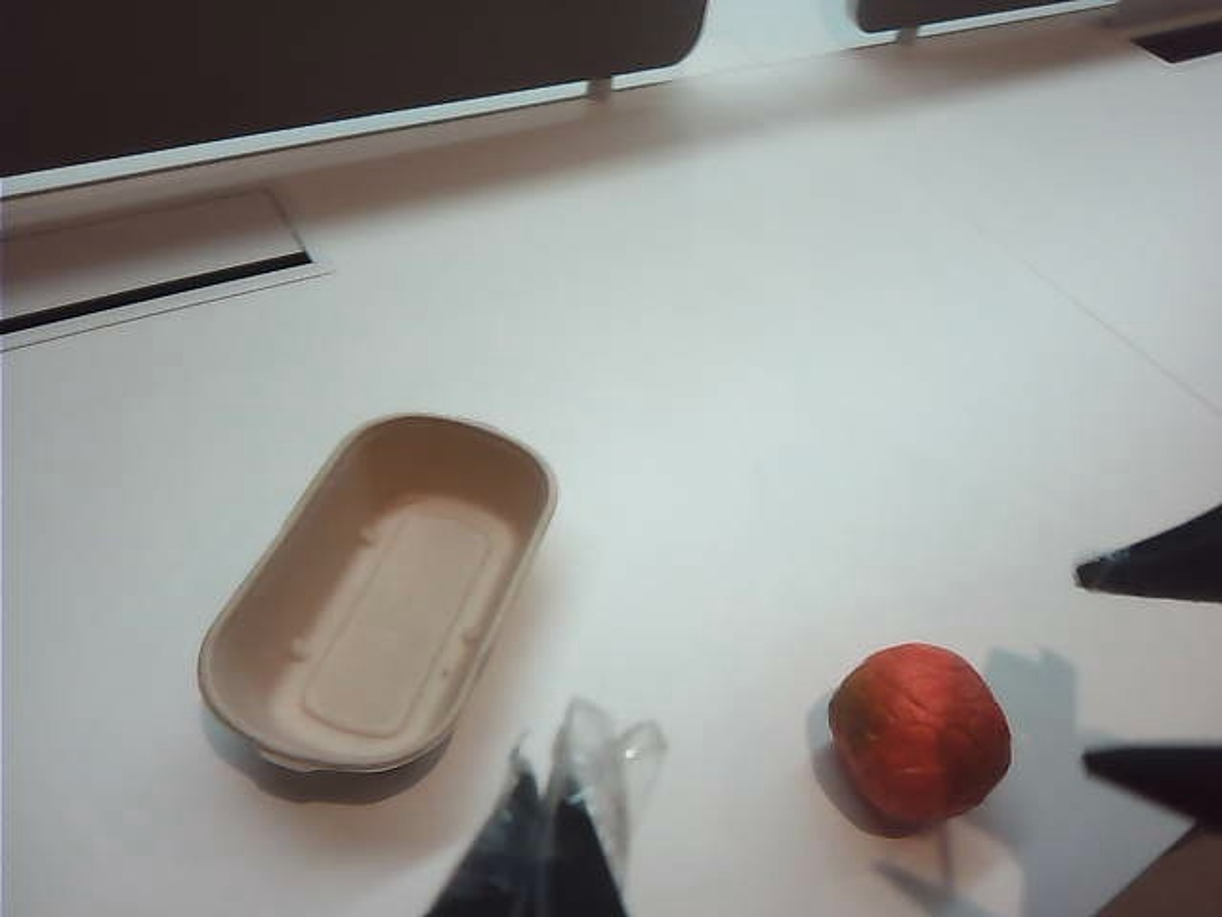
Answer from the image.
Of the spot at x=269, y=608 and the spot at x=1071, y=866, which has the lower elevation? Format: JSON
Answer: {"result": "spot at x=1071, y=866"}
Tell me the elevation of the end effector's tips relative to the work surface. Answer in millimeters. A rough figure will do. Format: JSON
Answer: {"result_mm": 296}
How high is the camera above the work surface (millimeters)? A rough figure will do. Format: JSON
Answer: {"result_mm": 393}
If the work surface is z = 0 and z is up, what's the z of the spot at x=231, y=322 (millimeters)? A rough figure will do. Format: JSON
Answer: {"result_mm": 0}
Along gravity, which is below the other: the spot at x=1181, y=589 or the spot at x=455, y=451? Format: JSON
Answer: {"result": "spot at x=455, y=451"}
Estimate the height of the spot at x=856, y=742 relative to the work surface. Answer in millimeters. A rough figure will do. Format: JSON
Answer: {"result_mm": 42}
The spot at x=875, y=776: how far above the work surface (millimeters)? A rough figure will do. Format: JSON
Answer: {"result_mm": 42}
